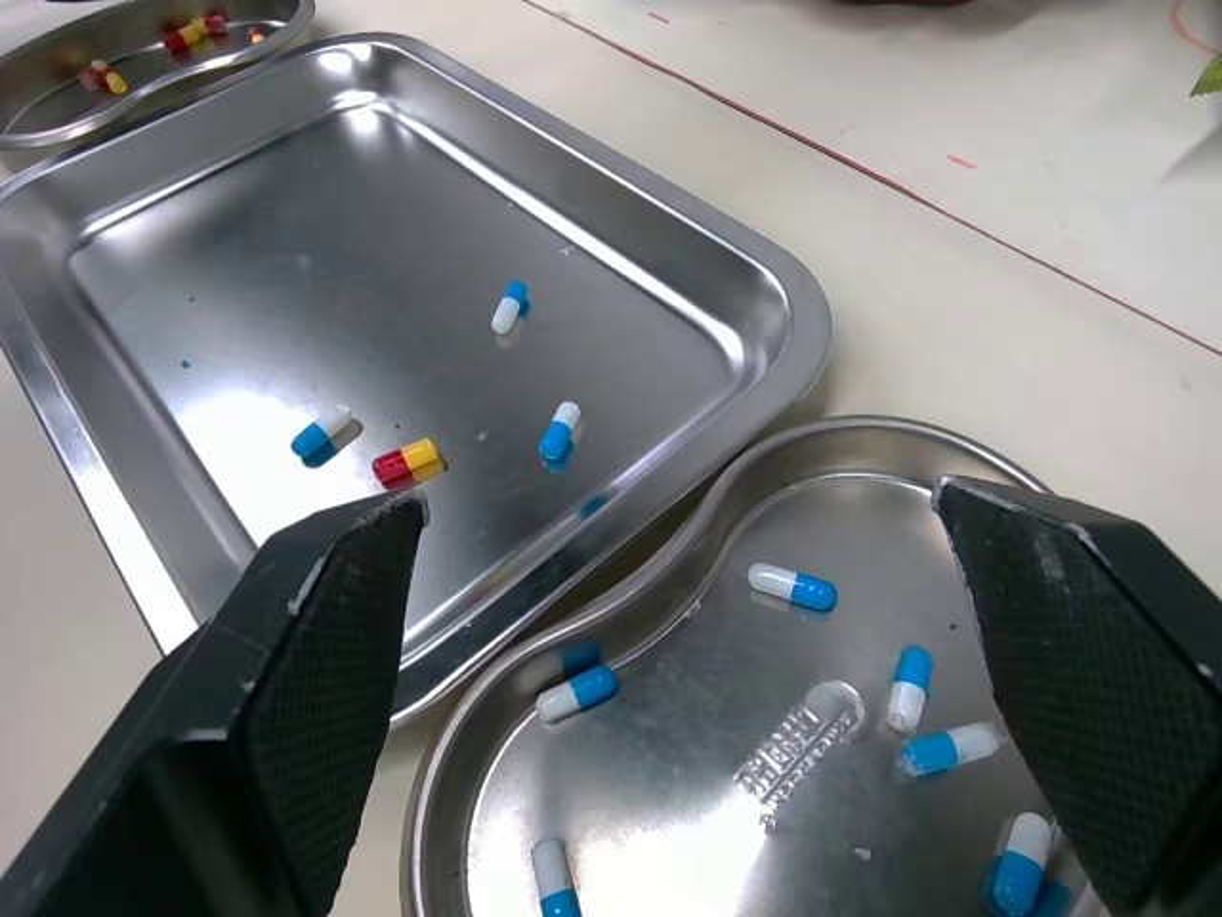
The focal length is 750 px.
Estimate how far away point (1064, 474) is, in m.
0.20
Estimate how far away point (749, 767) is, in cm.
17.1
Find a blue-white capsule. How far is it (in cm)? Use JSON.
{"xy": [804, 591], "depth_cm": 18.8}
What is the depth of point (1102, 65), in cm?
32.0
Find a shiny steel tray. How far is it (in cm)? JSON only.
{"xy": [294, 247], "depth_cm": 30.0}
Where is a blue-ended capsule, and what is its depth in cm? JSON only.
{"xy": [316, 438], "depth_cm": 23.5}
